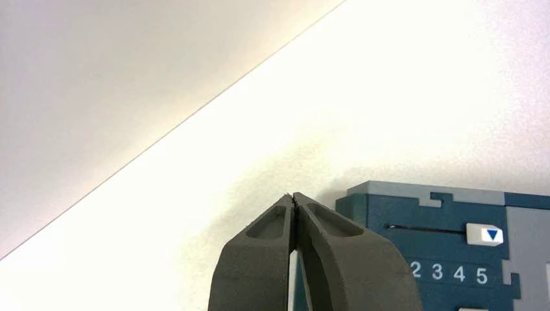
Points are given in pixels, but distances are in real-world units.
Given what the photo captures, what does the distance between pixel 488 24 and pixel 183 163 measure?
0.399 m

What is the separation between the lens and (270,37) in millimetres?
304

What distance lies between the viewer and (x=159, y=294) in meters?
0.278

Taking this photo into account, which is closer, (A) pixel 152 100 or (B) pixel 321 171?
(A) pixel 152 100

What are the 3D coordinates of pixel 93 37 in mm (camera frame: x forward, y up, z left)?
(179, 77, 116)

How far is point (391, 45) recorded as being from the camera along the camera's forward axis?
13.22 inches

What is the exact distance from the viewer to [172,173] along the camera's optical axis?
0.307 metres

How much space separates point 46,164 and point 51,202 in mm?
63

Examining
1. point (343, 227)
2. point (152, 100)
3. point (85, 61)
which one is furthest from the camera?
point (152, 100)

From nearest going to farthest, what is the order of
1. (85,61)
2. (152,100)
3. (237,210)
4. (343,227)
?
(343,227)
(85,61)
(152,100)
(237,210)

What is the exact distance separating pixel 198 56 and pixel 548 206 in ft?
0.990

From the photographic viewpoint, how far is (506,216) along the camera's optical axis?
0.201 m

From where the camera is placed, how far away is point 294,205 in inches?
4.89

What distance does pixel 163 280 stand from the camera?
28.1 centimetres

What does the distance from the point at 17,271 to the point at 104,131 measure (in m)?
0.186

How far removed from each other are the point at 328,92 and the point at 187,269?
0.245 metres

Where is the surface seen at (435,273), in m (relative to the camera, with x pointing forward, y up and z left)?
(0.194, -0.082, -0.112)

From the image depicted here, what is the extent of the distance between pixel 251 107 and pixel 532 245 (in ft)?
0.889

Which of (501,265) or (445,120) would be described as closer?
(501,265)

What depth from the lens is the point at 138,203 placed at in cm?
30.1

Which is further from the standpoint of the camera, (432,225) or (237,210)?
(237,210)

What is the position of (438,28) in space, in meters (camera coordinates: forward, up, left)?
(0.339, 0.157, -0.201)

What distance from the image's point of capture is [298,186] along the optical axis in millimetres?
299
